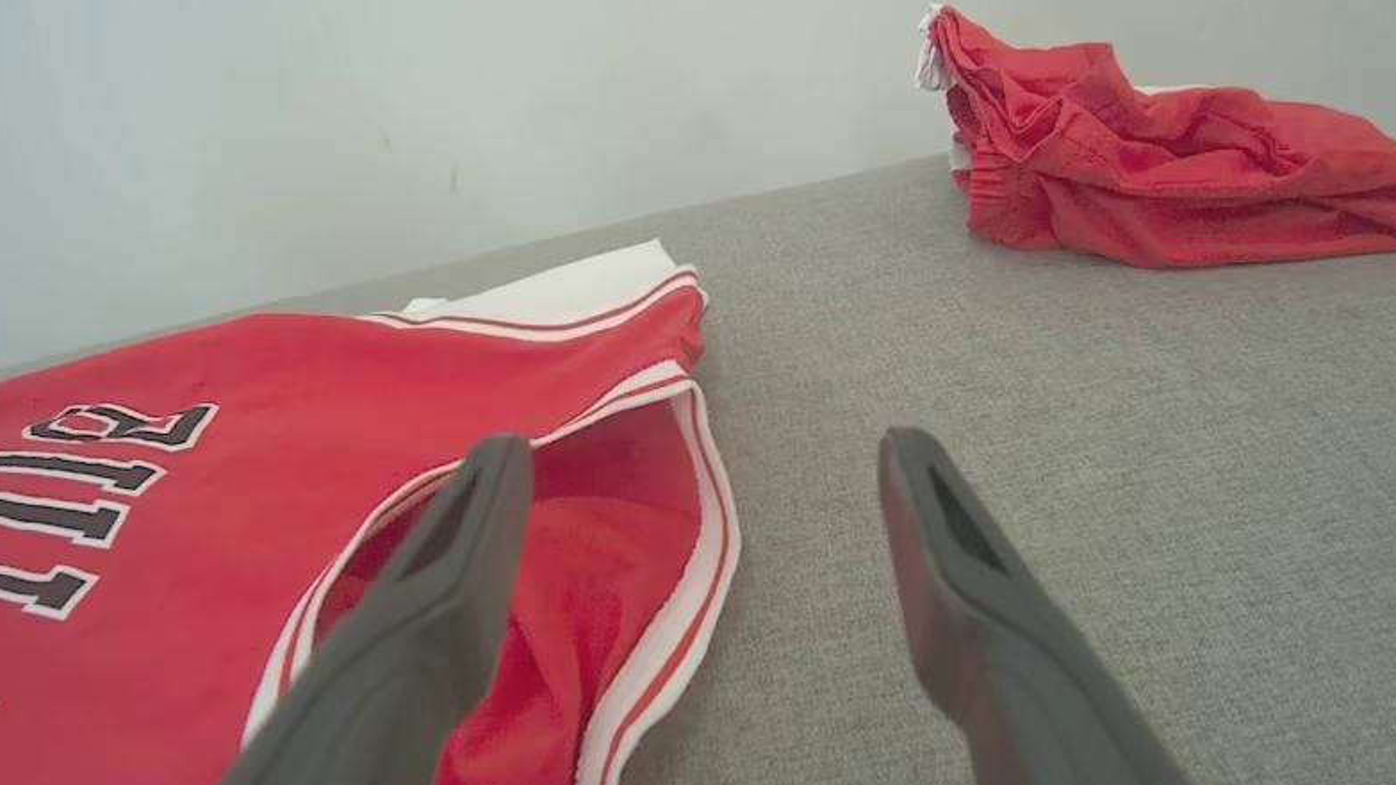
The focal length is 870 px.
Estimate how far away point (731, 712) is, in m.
0.19
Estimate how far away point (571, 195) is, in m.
0.60
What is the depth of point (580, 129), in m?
0.58
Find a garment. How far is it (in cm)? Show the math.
Position in the image: (1198, 173)
Endpoints: (1147, 264), (1187, 89)
Size in pixels = √((1187 − 1147)² + (264 − 89)²) = 180 px
Real size ≈ 6.0 cm
Distance = focal length × real size ÷ size in pixels = 870 × 6.0 ÷ 180 = 29.0 cm
